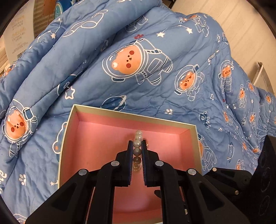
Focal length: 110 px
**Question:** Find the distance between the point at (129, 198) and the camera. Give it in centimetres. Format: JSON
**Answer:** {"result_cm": 12.4}

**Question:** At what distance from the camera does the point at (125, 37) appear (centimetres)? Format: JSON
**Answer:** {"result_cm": 16.7}

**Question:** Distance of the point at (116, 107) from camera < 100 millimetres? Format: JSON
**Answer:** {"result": false}

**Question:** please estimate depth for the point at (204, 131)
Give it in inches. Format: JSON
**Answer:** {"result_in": 9.6}

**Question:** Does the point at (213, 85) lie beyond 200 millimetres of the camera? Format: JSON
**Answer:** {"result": true}

